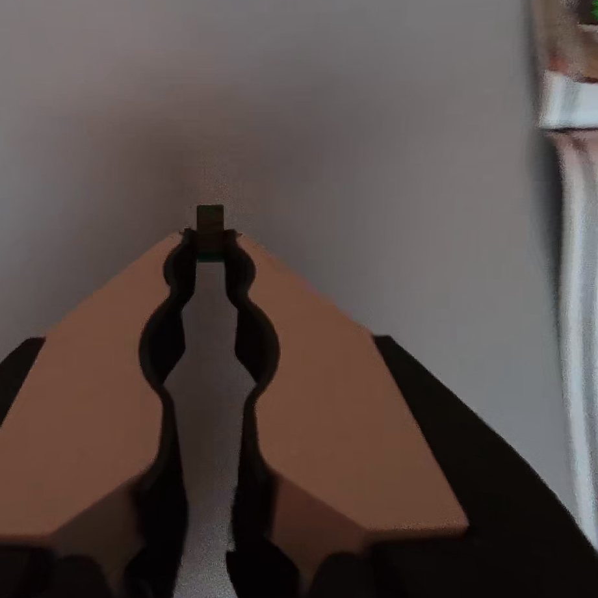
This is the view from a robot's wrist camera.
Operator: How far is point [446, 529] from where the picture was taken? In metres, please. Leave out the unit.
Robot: 0.069
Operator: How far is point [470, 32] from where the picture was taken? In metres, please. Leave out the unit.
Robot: 0.195
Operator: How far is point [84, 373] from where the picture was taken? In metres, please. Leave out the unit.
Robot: 0.083
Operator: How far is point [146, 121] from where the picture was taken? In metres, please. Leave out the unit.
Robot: 0.182
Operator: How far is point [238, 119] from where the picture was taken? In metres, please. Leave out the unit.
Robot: 0.184
